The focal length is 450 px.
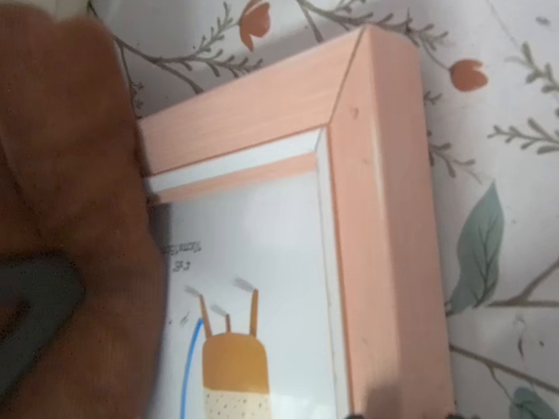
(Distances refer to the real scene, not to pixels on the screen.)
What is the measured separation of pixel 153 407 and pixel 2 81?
0.352ft

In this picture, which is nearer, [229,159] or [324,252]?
[324,252]

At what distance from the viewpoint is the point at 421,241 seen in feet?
0.33

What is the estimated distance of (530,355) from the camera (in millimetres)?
90

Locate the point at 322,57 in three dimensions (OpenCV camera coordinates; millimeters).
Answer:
(12, -36, 113)

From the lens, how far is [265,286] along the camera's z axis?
14.0cm

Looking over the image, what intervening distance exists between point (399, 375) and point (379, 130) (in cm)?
5.0

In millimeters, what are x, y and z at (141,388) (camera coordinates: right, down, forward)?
(-42, 55, 171)

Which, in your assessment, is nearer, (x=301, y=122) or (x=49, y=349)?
(x=301, y=122)

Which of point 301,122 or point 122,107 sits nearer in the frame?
point 301,122

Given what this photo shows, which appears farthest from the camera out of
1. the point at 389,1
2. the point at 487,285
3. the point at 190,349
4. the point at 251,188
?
the point at 190,349

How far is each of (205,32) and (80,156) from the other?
0.190 ft

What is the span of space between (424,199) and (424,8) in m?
0.05

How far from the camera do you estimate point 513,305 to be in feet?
0.30

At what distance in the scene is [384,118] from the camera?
3.98 inches

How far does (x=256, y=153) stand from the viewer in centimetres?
13.4

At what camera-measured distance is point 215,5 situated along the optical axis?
0.564ft

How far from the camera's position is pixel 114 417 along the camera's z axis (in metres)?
0.17

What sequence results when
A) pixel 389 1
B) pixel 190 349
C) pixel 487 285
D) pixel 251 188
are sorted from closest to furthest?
pixel 487 285
pixel 389 1
pixel 251 188
pixel 190 349

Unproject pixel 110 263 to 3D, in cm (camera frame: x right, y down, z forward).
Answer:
(-4.9, 1.5, 16.3)

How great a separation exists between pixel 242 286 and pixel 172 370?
4.5 cm

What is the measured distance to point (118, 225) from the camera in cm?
16.3

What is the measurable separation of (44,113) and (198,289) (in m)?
0.07
